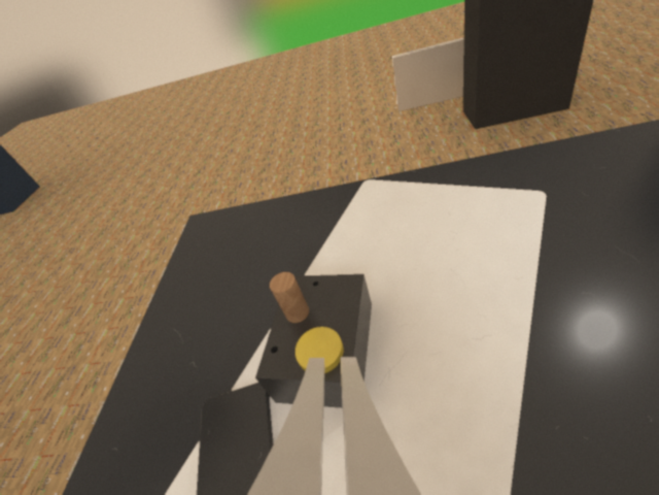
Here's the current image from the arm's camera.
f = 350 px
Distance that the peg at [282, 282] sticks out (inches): 1.9
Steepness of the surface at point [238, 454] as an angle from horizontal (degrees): 0
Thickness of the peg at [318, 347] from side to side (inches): 1.7
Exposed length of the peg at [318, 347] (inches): 0.3
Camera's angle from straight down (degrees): 48
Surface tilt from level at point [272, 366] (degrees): 0
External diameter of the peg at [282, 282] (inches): 1.0
